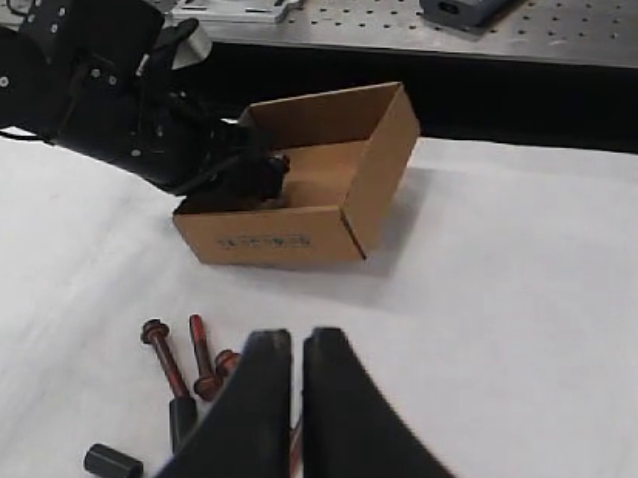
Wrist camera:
What distance is there between the box at pixel [279, 241] and the surface at [635, 477], in centimeters? 25.6 cm
Where along the depth axis is the box at pixel [279, 241], counting from the camera, in centimeters? 52.9 cm
Depth-wise, the surface at [255, 173] or the surface at [466, 452]: which comes first? the surface at [466, 452]
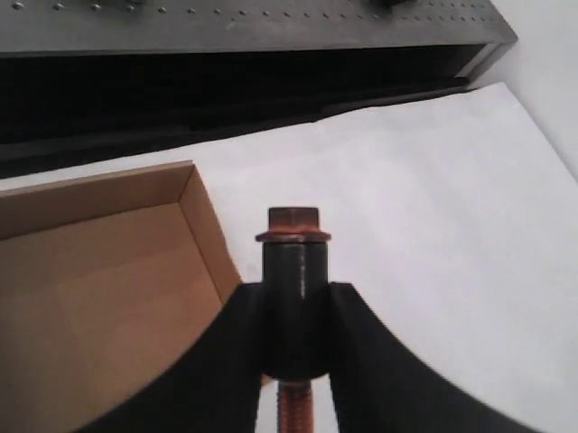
What distance is there between the black sleeve at pixel [295, 280] and the copper bolt at pixel [293, 221], in centimeters? 1.5 cm
Where along the depth axis is the copper bolt at pixel [293, 221], counting from the camera, in centimeters? 11.4 cm
Depth-wise, the surface at [484, 323] or the black sleeve at pixel [295, 280]: which comes first? the black sleeve at pixel [295, 280]
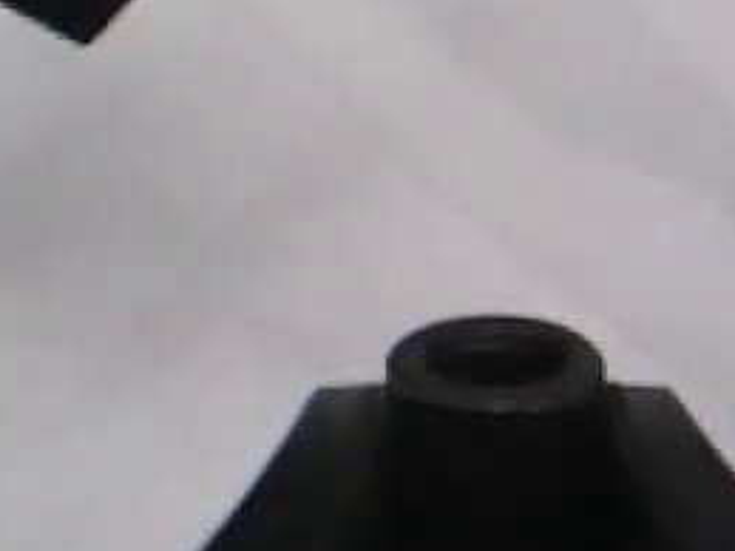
What distance is there between the surface at [463, 262] and the surface at [262, 450], in centimeters? 11.2 cm
Where along the depth axis is the surface at [262, 450], counting from the camera, in centimeters? 40.8 cm
Depth-wise, the surface at [463, 262] or the surface at [52, 393]: which comes first? the surface at [52, 393]
